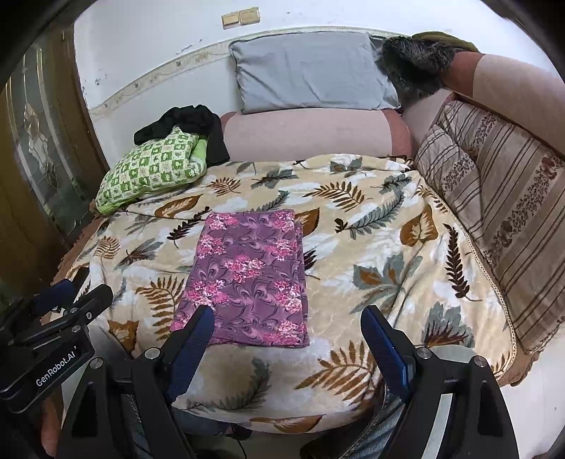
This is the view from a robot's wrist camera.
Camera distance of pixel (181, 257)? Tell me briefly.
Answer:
Around 49.0 centimetres.
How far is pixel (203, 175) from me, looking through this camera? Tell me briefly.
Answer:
Somewhere near 75.9 centimetres.
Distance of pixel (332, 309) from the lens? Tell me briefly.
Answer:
Maybe 35.2 centimetres.
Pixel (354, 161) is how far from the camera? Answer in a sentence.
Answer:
The camera is 68.5 centimetres from pixel (354, 161).
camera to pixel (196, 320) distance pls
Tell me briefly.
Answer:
10.3 centimetres, roughly.
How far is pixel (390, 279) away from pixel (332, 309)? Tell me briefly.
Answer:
~12.5 centimetres
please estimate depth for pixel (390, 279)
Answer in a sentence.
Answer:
I'd estimate 36.9 centimetres.
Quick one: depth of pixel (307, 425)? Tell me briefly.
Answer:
Around 30.1 centimetres.
